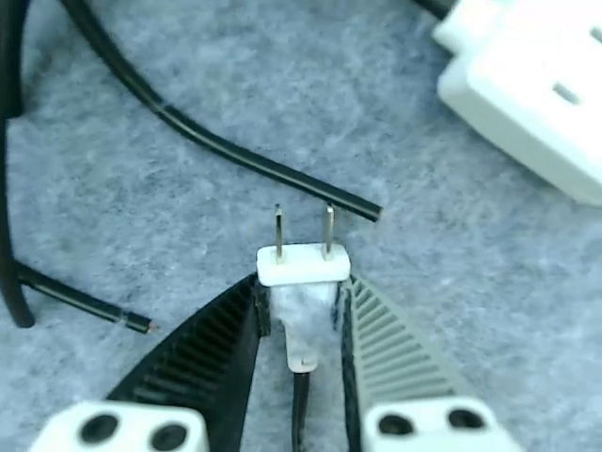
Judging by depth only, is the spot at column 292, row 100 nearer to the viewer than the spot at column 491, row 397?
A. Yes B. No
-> A.
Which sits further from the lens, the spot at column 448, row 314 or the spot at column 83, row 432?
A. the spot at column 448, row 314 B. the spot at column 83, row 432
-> A.
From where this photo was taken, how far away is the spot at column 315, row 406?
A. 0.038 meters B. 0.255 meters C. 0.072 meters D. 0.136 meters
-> D.
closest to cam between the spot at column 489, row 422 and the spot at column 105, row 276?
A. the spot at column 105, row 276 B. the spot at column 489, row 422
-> B.
